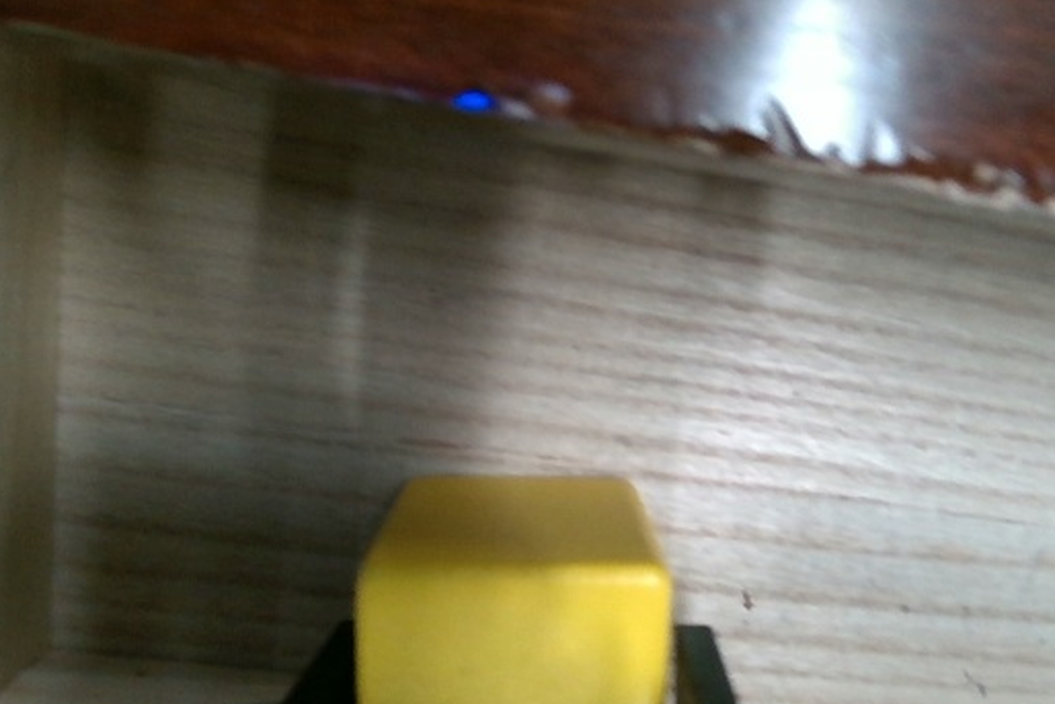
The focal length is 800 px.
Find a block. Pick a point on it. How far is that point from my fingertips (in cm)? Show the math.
Where the fingertips would meet: pixel (531, 665), depth ~ 16.4 cm
Block: pixel (512, 594), depth ~ 12.0 cm
Ahead = object depth - fingertip depth = 12.0 - 16.4 = -4.4 cm
Right of the fingertips ~ 0.0 cm
Down from the fingertips ~ -2.7 cm
Straight-line distance = sqrt(ahead**2 + right**2 + down**2) = sqrt((-4.4)**2 + 0.0**2 + (-2.7)**2) = 5.2 cm
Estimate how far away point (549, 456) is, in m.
0.168
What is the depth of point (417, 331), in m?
0.161
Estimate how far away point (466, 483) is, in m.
0.162
